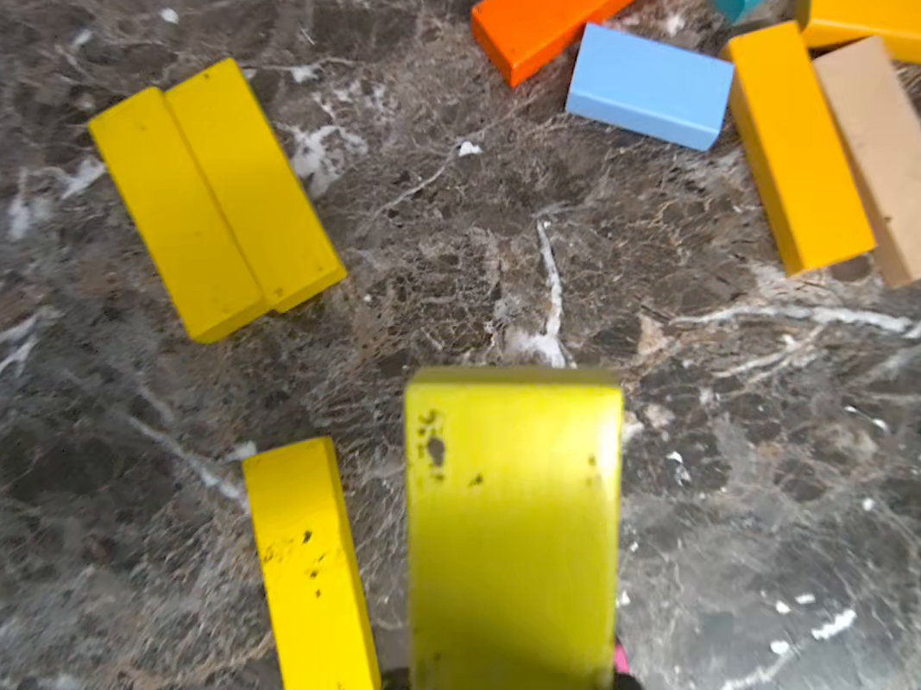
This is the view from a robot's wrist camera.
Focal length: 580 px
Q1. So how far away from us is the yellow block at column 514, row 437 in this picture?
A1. Roughly 7.5 centimeters

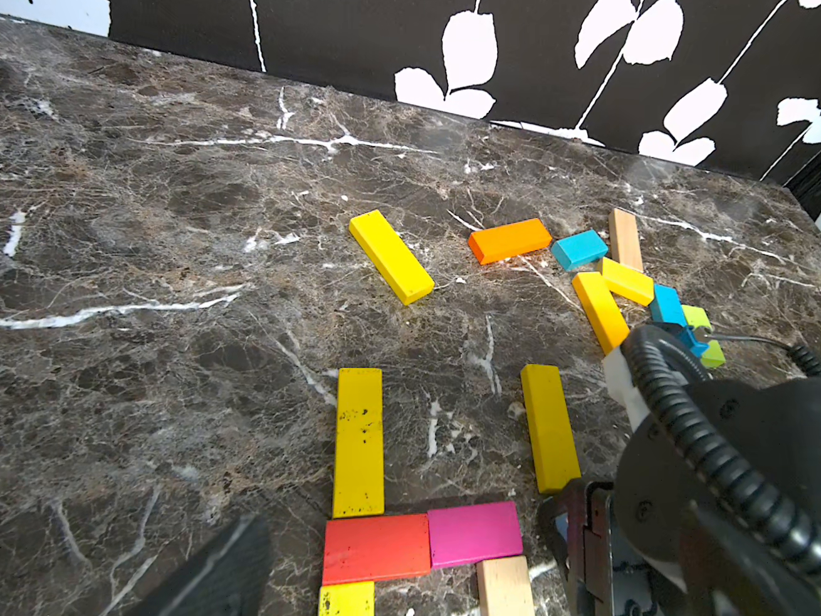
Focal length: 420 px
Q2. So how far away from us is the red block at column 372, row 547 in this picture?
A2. Roughly 24.2 centimeters

